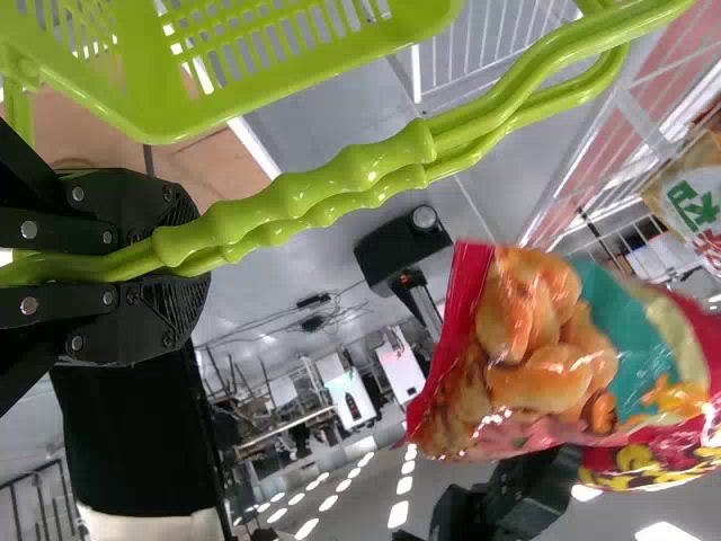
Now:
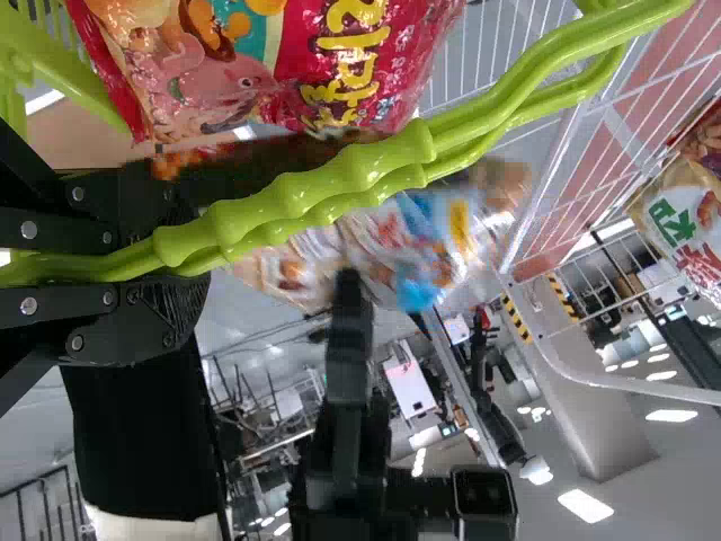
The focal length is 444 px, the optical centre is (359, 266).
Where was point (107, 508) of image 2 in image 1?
[101, 509]
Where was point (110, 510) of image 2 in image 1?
[105, 510]
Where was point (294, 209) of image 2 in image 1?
moved
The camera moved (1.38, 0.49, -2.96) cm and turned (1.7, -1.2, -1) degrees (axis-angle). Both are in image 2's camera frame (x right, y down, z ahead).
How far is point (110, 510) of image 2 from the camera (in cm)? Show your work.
In image 1: (105, 510)
Lens distortion: small
Corrected for the turn = (105, 510) rotated by (-1.7, 1.2, 1) degrees = (109, 520)
Disparity in y = 520 - 510 = 10 px
Pixels from centre = 520 - 266 = 254 px
Depth = (focal length · move down - pixels from centre · move ahead) / disparity = (444 · 0.49 - 254 · (-2.96)) / 10 = (217.56 - (-751.84)) / 10 = 969.4 / 10 = 96.9 cm
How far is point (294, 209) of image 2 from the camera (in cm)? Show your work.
In image 1: it moved, so can't triangulate
Depth ≈ 12.5 cm
